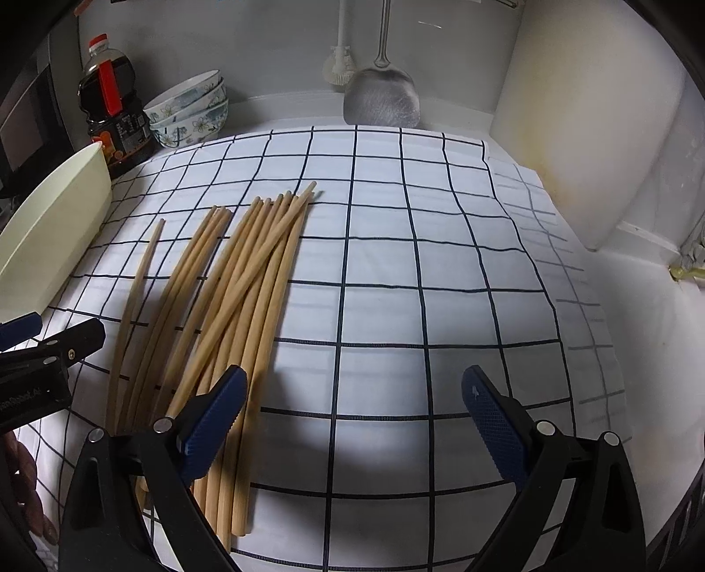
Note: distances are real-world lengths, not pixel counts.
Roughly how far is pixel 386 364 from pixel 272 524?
0.328 feet

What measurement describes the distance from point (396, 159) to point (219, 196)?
0.565 feet

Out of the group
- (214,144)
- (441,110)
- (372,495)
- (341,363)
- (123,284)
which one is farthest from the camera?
(441,110)

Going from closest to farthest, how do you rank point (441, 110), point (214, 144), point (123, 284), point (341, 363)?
point (341, 363) < point (123, 284) < point (214, 144) < point (441, 110)

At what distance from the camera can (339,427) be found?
0.117m

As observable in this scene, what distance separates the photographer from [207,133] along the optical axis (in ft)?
0.872

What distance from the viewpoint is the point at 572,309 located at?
0.517 ft

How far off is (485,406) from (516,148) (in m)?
0.370

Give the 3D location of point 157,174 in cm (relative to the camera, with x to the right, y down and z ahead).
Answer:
(-23.6, -15.1, 23.7)

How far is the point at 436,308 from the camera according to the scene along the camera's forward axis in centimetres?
15.5

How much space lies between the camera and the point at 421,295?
159 mm

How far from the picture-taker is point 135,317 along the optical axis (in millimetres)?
142

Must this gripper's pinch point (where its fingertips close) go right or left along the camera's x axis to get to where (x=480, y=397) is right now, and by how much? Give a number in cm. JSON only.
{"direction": "right", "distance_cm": 4.7}

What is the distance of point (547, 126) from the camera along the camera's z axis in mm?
213

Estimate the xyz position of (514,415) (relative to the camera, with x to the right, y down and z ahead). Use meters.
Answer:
(0.052, 0.038, 0.071)

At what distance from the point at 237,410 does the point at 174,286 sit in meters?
0.106

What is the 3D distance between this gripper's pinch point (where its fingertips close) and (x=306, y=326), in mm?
39

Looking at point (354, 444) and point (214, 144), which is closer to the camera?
point (354, 444)

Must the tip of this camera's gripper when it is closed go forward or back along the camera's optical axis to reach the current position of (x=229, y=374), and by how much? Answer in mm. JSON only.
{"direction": "back", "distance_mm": 31}

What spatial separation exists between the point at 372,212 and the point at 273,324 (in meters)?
0.114

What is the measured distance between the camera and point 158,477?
0.043 meters

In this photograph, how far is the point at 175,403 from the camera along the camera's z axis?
0.361ft

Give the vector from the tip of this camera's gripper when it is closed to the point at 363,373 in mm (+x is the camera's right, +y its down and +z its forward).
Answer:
(3, 1, 4)

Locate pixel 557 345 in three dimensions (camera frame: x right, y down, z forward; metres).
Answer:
(0.130, 0.029, 0.136)

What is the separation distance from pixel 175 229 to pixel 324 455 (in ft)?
0.681

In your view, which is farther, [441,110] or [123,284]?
[441,110]
